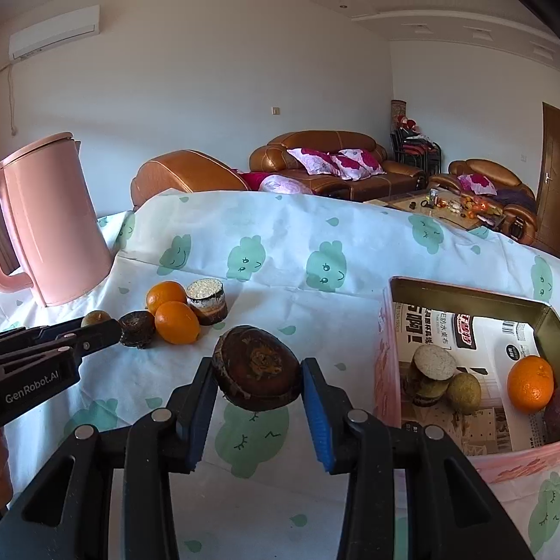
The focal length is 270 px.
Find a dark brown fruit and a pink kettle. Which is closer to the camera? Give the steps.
Dark brown fruit: at (257, 370), depth ~ 10.5 cm
Pink kettle: at (56, 251), depth ~ 26.0 cm
Depths: 10.5 < 26.0
Closer: dark brown fruit
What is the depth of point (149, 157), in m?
1.896
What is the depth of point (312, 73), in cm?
222.8
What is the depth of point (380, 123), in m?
3.123
